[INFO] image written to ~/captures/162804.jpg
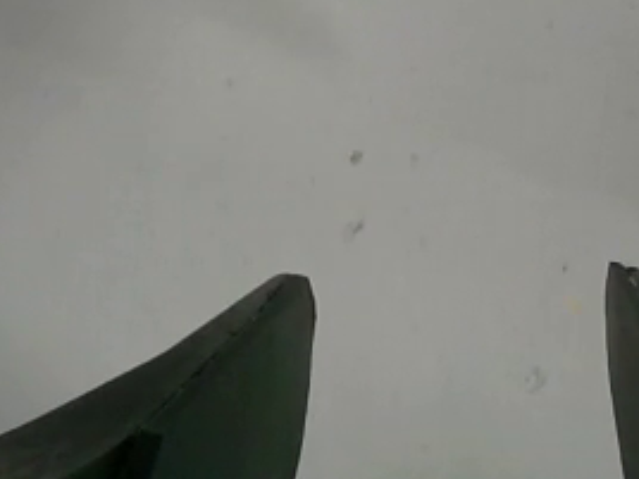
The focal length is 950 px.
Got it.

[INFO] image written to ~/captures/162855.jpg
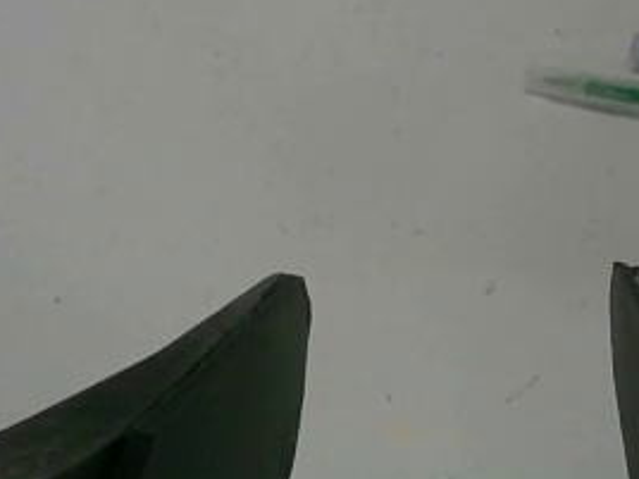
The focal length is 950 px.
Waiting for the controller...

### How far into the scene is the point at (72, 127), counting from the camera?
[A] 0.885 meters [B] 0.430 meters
B

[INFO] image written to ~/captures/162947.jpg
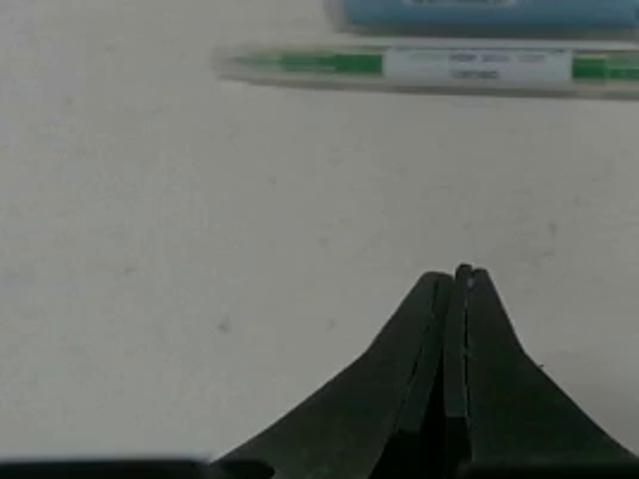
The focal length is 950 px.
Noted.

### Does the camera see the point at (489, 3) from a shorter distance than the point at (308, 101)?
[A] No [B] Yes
B

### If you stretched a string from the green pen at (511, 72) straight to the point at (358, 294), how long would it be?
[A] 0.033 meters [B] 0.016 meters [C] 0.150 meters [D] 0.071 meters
D

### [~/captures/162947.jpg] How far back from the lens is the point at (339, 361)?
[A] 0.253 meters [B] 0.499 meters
A

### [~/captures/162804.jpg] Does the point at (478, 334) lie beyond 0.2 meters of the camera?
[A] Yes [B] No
A

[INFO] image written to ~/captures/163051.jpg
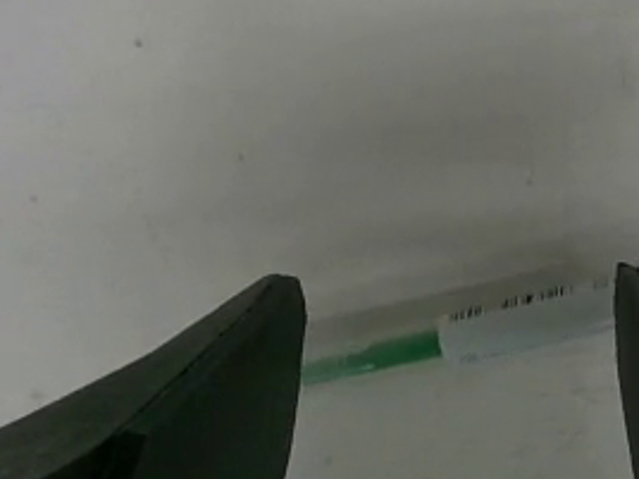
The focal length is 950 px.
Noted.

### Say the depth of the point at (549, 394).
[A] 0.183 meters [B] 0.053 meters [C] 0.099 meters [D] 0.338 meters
A

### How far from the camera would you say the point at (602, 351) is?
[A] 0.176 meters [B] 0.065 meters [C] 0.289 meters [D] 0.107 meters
A

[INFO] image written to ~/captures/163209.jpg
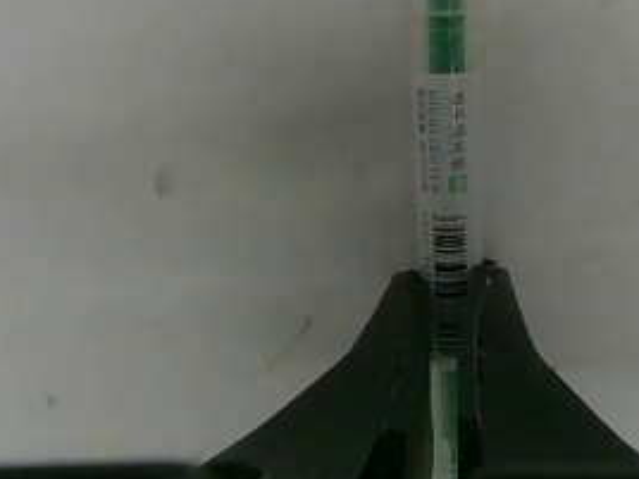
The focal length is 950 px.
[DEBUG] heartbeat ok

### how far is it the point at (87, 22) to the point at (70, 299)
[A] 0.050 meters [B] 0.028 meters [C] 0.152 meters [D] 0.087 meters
A

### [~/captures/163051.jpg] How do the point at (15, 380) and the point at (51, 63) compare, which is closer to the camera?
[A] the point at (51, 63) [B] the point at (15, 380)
A

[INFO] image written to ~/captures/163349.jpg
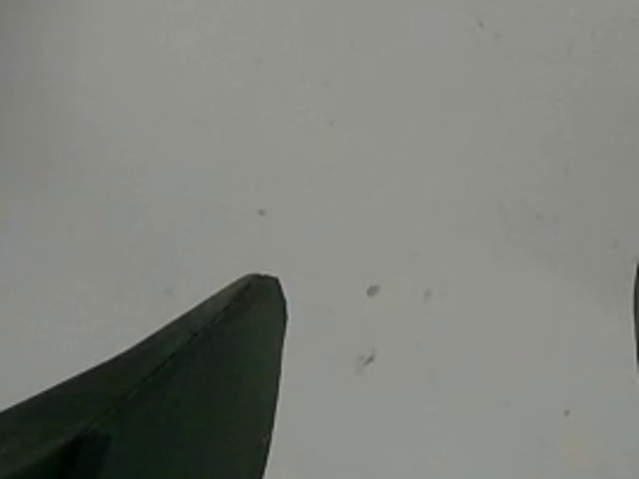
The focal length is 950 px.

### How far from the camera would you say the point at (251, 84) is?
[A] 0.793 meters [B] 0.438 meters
B

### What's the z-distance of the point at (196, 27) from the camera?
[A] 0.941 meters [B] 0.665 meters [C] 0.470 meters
C

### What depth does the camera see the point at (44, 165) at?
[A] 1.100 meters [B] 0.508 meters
B

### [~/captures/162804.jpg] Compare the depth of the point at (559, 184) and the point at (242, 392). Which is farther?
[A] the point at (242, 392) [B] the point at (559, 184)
B

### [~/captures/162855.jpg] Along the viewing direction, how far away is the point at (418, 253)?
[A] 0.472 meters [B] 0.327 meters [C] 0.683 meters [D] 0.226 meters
B

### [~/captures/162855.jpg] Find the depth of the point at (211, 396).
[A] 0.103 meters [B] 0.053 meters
A

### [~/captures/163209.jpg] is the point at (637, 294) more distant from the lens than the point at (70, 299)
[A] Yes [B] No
B

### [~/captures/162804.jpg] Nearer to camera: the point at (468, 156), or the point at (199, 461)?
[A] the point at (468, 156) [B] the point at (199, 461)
B

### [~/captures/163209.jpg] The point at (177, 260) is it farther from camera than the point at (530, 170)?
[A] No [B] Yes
B

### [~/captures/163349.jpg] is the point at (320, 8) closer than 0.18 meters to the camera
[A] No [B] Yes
A

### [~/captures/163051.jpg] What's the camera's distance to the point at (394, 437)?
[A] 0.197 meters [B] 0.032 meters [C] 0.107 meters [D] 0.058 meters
A

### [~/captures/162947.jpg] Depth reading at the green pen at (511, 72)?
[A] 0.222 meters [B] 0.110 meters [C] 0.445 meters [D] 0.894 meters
A

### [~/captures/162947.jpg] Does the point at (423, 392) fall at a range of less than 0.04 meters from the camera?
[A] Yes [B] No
B

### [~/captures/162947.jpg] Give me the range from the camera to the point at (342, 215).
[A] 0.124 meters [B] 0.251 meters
B

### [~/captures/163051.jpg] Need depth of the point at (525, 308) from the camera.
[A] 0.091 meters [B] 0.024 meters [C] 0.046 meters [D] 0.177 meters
D

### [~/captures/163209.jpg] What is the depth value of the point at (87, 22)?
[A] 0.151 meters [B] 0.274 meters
A

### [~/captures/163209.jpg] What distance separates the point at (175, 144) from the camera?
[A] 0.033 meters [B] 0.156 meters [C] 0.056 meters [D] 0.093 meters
B

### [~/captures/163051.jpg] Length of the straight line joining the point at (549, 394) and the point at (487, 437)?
0.016 meters.

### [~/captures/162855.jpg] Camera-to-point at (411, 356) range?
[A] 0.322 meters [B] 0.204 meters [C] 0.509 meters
A

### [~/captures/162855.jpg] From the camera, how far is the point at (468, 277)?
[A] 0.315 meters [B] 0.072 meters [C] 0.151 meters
A

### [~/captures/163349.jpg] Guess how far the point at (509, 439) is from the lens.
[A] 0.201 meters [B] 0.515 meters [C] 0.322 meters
C

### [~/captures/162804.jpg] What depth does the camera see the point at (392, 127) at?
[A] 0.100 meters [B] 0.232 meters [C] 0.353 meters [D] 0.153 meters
C

